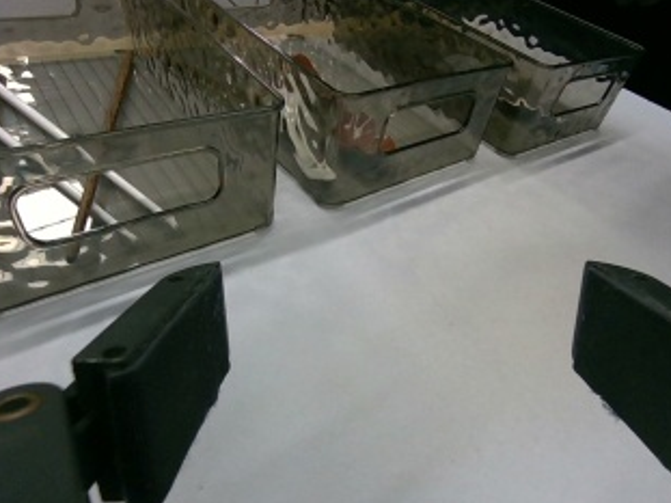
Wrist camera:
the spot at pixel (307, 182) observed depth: 30 cm
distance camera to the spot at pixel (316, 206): 29 cm
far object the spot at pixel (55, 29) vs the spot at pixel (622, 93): the spot at pixel (622, 93)
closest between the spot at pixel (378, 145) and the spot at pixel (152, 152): the spot at pixel (152, 152)
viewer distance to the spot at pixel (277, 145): 24 cm
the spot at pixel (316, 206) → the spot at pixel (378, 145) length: 5 cm
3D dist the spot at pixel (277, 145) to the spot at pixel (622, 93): 48 cm
